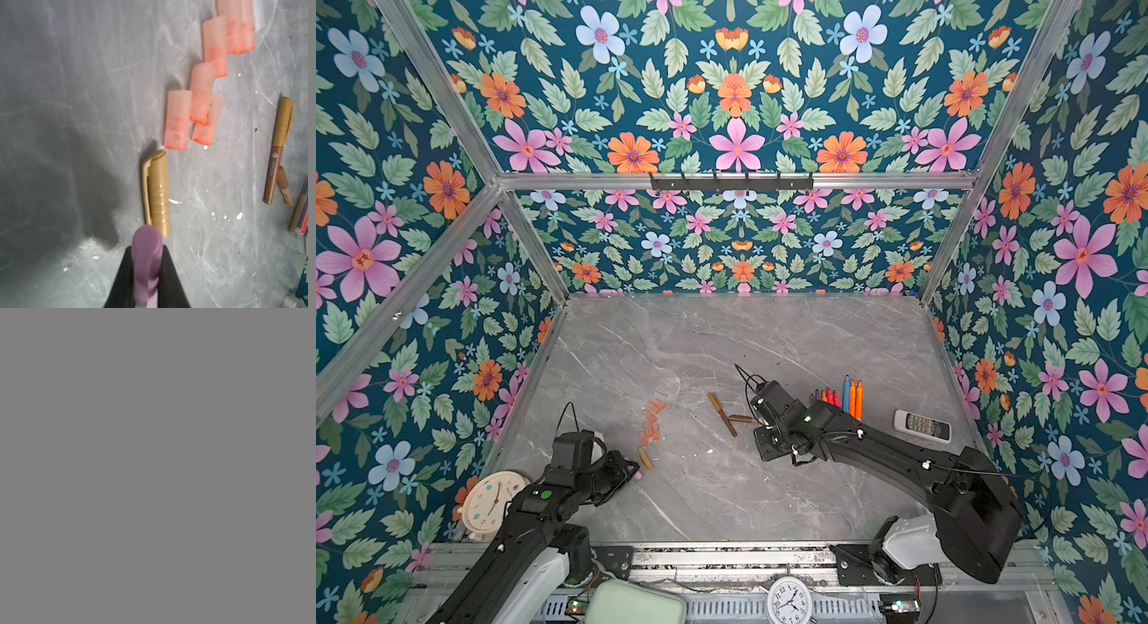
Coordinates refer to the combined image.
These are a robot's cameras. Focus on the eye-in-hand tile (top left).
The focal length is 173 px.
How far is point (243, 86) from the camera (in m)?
0.169
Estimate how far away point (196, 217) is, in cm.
16.1
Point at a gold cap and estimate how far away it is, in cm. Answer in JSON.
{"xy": [157, 193], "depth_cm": 11.2}
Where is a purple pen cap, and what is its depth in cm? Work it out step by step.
Position in the image: (148, 257)
Opposite edges: (133, 267), (160, 267)
Apparent size = 160 - 133 = 27 px
Physical size ~ 1.1 cm
Depth = focal length * physical size / apparent size = 173 * 1.1 / 27 = 7.0 cm
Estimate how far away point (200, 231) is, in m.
0.169
